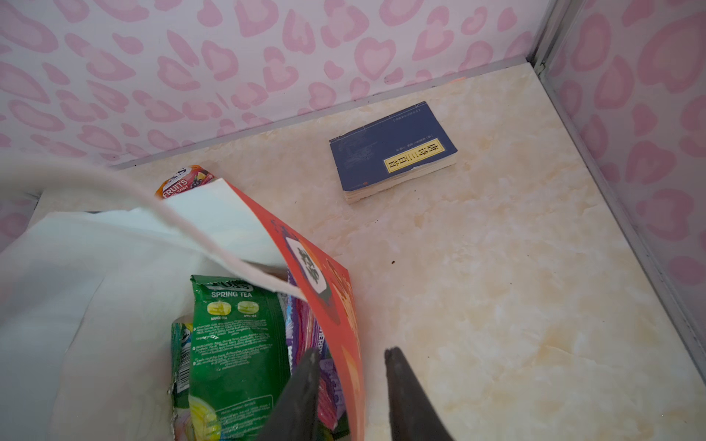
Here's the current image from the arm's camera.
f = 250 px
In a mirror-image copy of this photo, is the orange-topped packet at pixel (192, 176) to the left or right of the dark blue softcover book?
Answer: right
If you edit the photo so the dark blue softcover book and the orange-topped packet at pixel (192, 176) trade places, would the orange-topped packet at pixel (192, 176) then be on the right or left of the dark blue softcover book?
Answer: right
